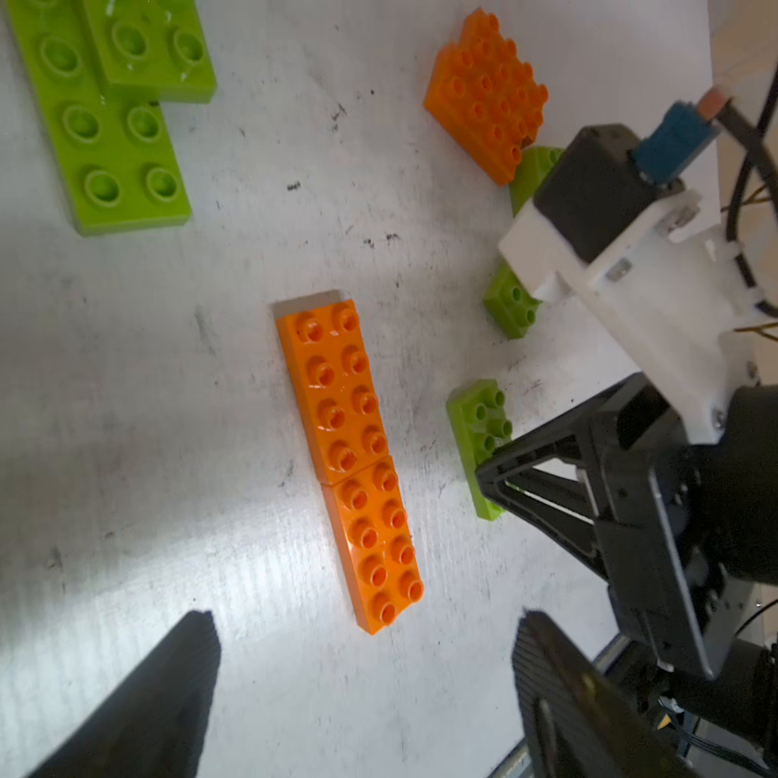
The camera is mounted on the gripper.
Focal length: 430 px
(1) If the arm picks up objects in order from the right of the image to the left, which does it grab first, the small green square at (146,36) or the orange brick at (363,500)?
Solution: the orange brick
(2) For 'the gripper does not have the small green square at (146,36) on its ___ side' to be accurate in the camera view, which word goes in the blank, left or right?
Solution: right
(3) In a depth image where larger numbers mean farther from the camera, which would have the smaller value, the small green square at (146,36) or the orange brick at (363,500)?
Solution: the small green square
